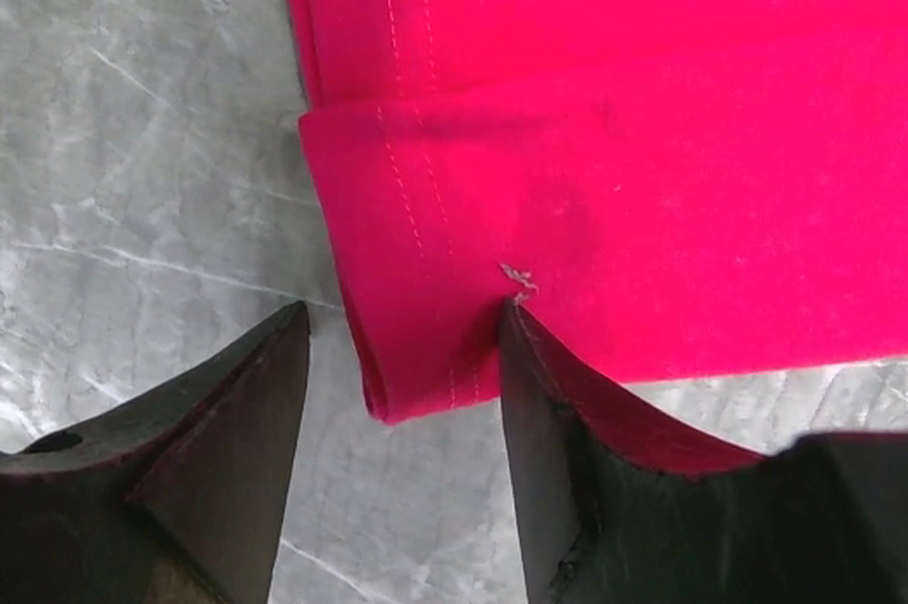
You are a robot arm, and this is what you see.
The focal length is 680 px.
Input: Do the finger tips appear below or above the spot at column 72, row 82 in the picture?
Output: Below.
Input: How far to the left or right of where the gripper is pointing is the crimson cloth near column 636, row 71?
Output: 0.046 m right.
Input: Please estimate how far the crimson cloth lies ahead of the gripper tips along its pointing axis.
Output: Roughly 0.026 m.
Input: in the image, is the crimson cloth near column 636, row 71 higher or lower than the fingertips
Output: Higher.
